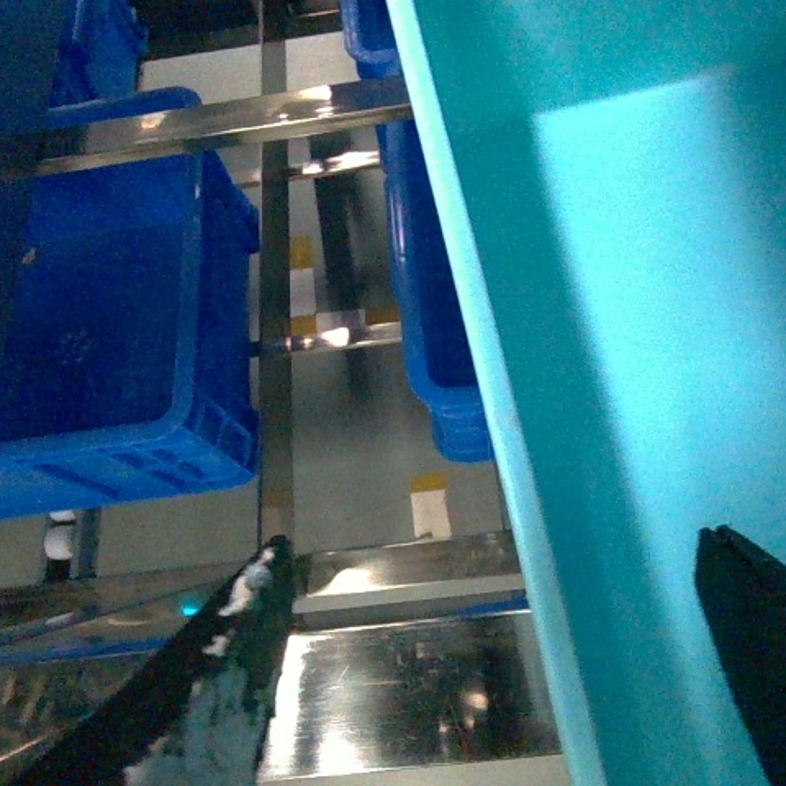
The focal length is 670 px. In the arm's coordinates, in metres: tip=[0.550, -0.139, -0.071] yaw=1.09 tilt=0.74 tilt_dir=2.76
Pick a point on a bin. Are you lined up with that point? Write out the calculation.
Bin: at (722, 246)
Spot straight below the gripper: (502, 548)
Error right in the image ≈ 0.068 m
Error up in the image ≈ 0.085 m
Image right, in the arm's axes = (cos(yaw), sin(yaw)) = (cos(1.09), sin(1.09)) = (0.462, 0.887)
Image up, in the arm's axes = (-sin(yaw), cos(yaw)) = (-0.887, 0.462)
Move = error right × image right + error up × image up = 0.068 × (0.462, 0.887) + 0.085 × (-0.887, 0.462) = (-0.044, 0.100) m
Goal = tip + move = (0.550, -0.139) + (-0.044, 0.100) = (0.506, -0.039) m
Length of the move = √((-0.044)² + 0.100²) = 0.109 m
Lined up (within 0.02 m)? 0.109 ≥ 0.02, so no
